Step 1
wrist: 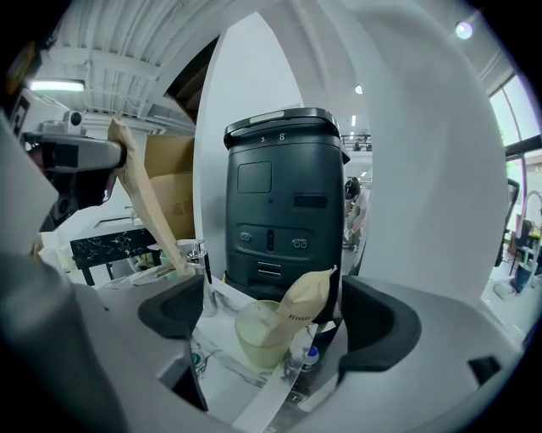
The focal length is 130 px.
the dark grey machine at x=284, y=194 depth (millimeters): 467
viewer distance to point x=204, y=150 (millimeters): 649
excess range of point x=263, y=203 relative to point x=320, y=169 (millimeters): 81
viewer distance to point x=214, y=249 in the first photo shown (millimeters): 779
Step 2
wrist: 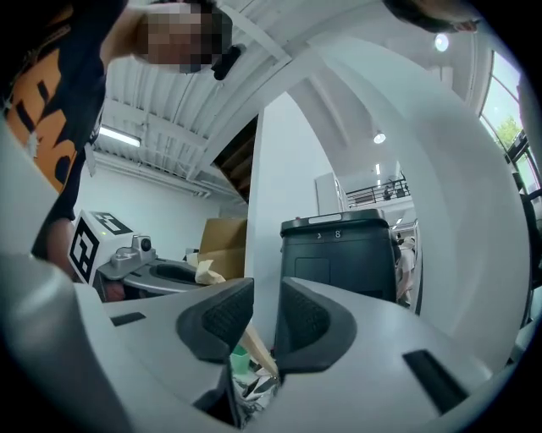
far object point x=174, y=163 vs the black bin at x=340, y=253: point x=174, y=163
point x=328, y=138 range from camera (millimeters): 3774
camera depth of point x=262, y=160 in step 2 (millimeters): 969
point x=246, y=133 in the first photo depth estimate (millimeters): 506
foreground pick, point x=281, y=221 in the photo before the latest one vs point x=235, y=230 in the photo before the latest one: point x=281, y=221 in the photo before the latest one
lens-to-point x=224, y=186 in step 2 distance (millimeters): 3064
